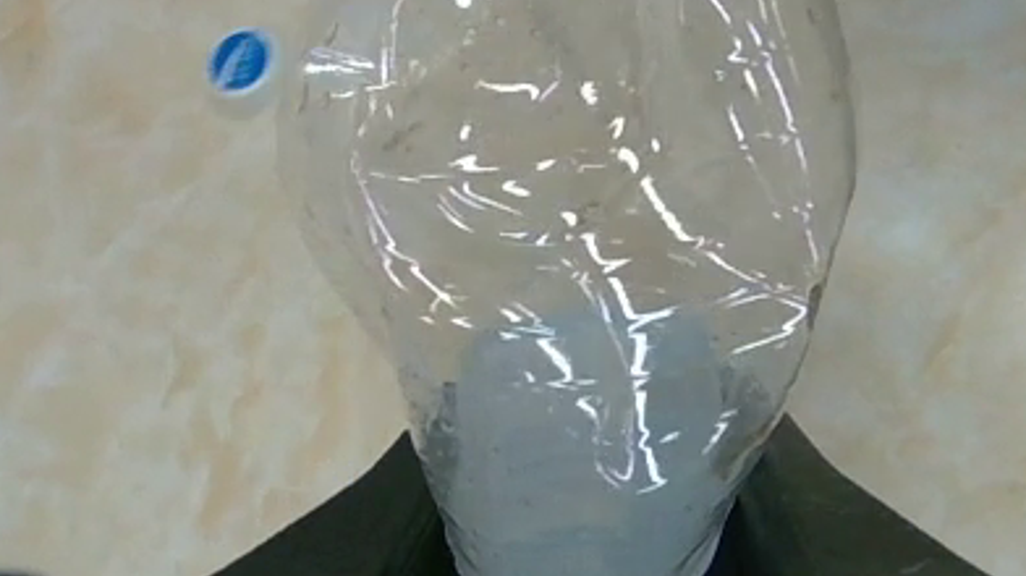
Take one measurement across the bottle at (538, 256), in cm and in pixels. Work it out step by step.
Real size ≈ 4.3 cm
Opposite edges: (320, 256), (831, 256)
Size in pixels = 831 - 320 = 511 px
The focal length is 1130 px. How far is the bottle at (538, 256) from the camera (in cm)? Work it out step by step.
Distance = focal length × real size / size in pixels = 1130 × 4.3 / 511 = 9.5 cm
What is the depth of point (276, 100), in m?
0.425
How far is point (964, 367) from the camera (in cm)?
34.3
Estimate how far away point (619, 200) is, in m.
0.090
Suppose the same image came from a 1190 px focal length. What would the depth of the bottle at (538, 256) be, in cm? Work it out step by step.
Distance = focal length × real size / size in pixels = 1190 × 4.3 / 511 = 10.0 cm
